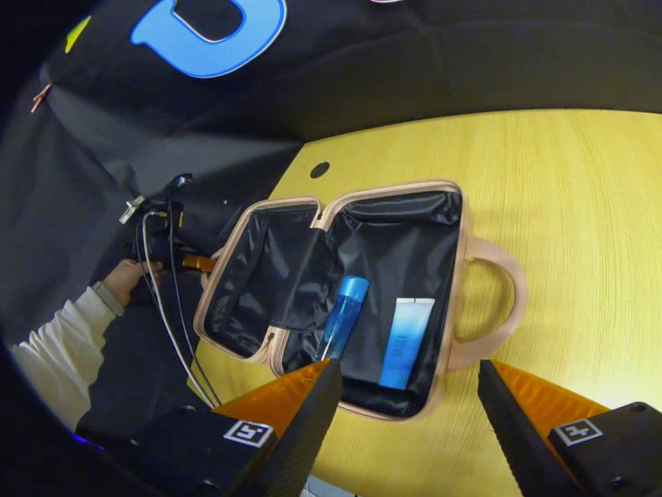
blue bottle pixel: <344, 315>
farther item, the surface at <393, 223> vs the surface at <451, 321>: The surface at <393, 223>
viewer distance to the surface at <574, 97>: 27.6 centimetres
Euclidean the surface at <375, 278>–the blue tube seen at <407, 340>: 11.8 centimetres
